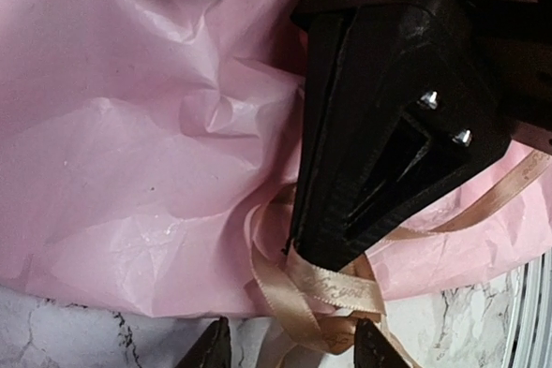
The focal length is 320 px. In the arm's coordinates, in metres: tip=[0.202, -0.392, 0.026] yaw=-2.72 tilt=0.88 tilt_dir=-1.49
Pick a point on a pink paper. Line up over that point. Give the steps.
Pink paper: at (142, 75)
Where the gripper would land: (291, 334)
Error right in the image ~ -0.050 m
Error up in the image ~ 0.061 m
Image right, in the arm's axes = (cos(yaw), sin(yaw)) = (cos(-2.72), sin(-2.72)) = (-0.912, -0.409)
Image up, in the arm's axes = (-sin(yaw), cos(yaw)) = (0.409, -0.912)
Move = error right * image right + error up * image up = -0.050 * (-0.912, -0.409) + 0.061 * (0.409, -0.912) = (0.071, -0.035) m
Target = tip + move = (0.202, -0.392) + (0.071, -0.035) = (0.273, -0.427) m
Length of the move = sqrt(0.071**2 + (-0.035)**2) = 0.079 m
Lined up before moving (within 0.02 m)? 0.079 >= 0.02, so no
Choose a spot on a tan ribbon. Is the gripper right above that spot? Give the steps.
Tan ribbon: at (349, 289)
Where the gripper would land: (291, 334)
Error right in the image ~ 0.014 m
Error up in the image ~ 0.014 m
Image right, in the arm's axes = (cos(yaw), sin(yaw)) = (cos(-2.72), sin(-2.72)) = (-0.912, -0.409)
Image up, in the arm's axes = (-sin(yaw), cos(yaw)) = (0.409, -0.912)
Move = error right * image right + error up * image up = 0.014 * (-0.912, -0.409) + 0.014 * (0.409, -0.912) = (-0.007, -0.018) m
Target = tip + move = (0.202, -0.392) + (-0.007, -0.018) = (0.195, -0.410) m
Length of the move = sqrt((-0.007)**2 + (-0.018)**2) = 0.019 m
Lined up (within 0.02 m)? 0.019 < 0.02, so yes
